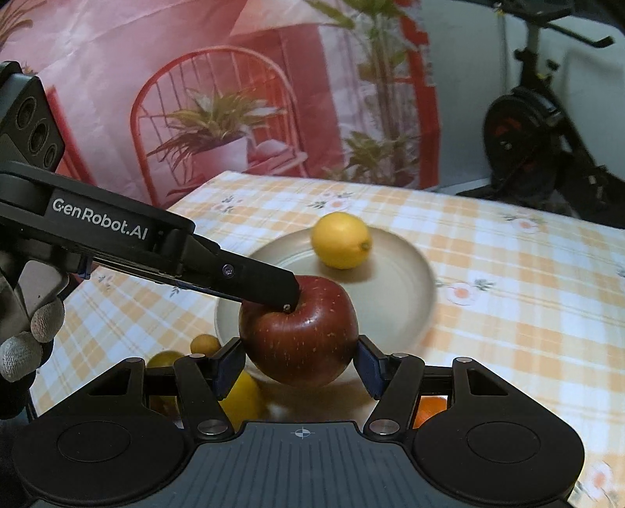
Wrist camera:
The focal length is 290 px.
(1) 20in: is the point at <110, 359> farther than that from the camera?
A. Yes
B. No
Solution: B
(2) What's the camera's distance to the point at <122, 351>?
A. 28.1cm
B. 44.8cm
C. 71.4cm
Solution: A
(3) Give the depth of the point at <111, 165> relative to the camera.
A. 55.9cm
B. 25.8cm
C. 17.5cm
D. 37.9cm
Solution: A
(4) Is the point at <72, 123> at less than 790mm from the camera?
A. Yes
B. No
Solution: A
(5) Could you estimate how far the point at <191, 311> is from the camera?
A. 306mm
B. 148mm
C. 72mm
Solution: A
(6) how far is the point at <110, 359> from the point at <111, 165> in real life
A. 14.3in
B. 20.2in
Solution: B
